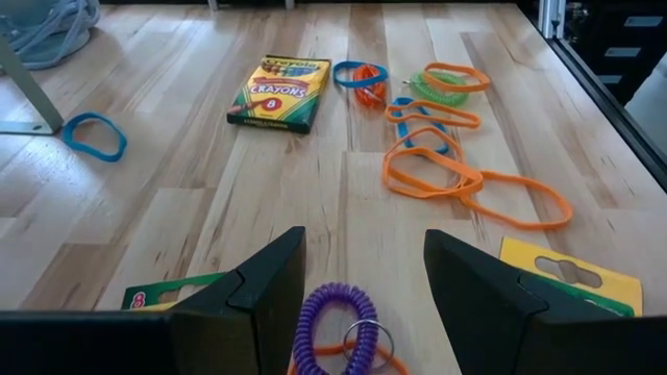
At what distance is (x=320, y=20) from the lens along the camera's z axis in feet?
1.41

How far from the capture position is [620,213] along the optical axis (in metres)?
0.22

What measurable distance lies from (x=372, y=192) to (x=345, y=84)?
0.424 ft

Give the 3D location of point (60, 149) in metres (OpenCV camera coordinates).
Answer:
(-0.226, -0.033, 0.275)

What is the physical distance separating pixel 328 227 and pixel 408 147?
0.10 metres

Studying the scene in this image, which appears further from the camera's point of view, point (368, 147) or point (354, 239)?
point (368, 147)

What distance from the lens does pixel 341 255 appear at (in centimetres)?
20.5

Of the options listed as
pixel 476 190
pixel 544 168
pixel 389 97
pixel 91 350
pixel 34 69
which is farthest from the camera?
pixel 34 69

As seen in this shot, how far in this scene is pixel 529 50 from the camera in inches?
14.52

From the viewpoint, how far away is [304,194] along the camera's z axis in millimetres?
238

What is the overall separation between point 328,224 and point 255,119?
11.8 centimetres

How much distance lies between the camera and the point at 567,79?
329 mm

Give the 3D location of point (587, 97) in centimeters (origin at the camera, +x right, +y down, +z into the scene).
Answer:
(23.3, -8.6, 30.9)

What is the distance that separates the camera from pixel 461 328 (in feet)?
0.27

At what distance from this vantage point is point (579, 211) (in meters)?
0.22

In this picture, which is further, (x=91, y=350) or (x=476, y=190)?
(x=476, y=190)

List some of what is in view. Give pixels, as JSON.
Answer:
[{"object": "purple spiral band", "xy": [336, 325]}]

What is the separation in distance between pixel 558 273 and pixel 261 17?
0.43 metres
